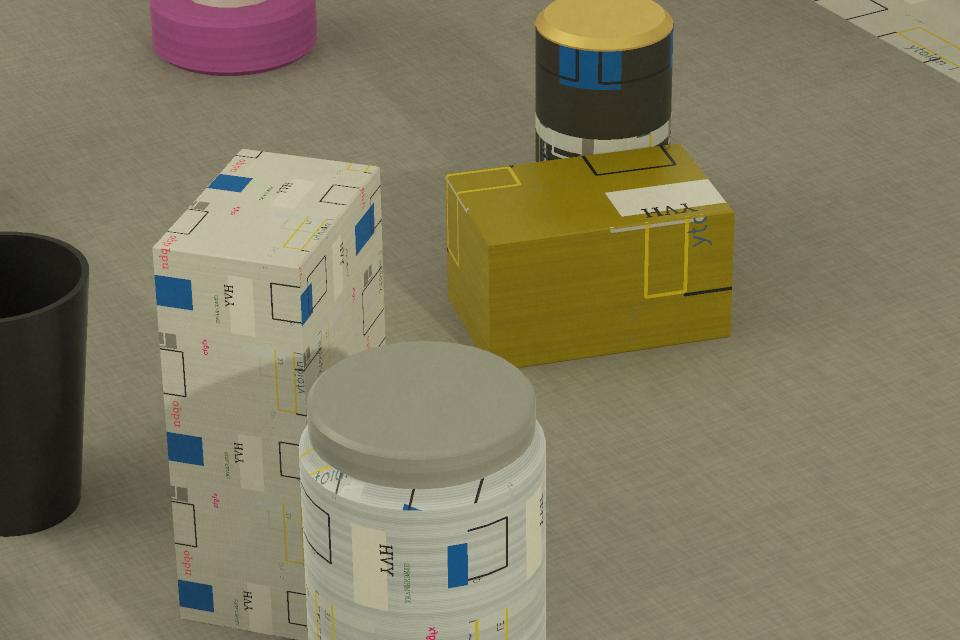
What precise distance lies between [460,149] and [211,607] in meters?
0.45

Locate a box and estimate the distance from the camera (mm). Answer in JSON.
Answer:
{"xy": [252, 366], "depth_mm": 1058}

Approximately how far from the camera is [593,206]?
1.30 metres

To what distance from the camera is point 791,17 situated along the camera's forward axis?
1.66 meters

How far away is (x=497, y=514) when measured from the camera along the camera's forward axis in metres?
0.96

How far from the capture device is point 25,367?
44.75 inches

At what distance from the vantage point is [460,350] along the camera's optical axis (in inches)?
39.68

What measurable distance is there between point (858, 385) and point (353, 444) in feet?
1.29

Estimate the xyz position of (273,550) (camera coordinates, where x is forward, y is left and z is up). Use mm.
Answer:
(1096, 80, -89)

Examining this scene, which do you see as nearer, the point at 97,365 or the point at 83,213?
the point at 97,365

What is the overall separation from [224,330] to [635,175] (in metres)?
0.33

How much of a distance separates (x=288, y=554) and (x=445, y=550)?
0.15 meters

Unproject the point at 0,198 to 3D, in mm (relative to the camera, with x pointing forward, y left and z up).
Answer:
(1461, 248, 63)

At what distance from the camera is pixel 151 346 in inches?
52.08

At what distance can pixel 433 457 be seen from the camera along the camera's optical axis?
37.31 inches

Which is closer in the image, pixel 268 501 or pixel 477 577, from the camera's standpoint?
pixel 477 577

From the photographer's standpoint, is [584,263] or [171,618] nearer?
[171,618]

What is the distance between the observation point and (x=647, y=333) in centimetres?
131.0
